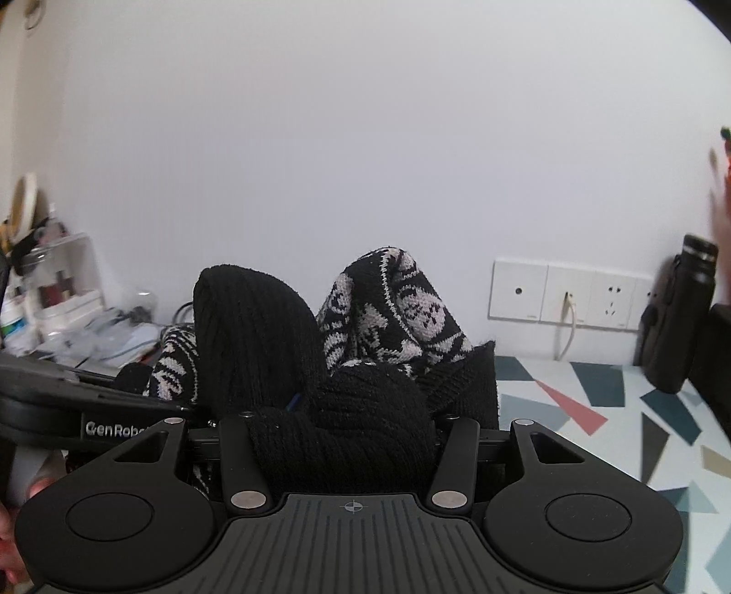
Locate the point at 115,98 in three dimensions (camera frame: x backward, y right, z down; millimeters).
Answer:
(-514, -528, -497)

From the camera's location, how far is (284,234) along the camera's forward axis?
553mm

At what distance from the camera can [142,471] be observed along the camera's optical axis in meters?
0.061

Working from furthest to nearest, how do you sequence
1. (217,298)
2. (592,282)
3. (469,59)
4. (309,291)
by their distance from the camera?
(309,291), (592,282), (469,59), (217,298)

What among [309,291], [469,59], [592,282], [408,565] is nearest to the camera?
[408,565]

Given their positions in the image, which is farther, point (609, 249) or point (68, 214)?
point (68, 214)

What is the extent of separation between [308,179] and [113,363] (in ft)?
1.608

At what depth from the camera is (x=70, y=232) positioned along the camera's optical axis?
685 millimetres

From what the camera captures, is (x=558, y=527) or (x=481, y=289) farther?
(x=481, y=289)

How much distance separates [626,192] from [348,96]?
45.2 centimetres

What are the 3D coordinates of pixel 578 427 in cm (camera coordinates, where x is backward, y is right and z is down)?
(-34.7, 29.1, 13.9)

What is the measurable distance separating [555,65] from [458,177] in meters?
0.253

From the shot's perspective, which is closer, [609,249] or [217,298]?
[217,298]

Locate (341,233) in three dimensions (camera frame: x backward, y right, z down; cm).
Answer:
(-52.7, -1.3, -13.4)

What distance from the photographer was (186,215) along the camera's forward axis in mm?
587

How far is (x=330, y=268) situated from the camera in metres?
0.554

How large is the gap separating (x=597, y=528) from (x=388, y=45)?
1.846ft

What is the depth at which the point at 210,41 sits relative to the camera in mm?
432

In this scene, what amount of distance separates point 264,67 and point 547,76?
1.454ft

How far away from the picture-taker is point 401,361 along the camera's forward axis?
11.5cm

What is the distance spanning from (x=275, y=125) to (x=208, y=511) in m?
0.559

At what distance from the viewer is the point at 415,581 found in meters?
0.038

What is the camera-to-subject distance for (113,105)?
52.3 cm
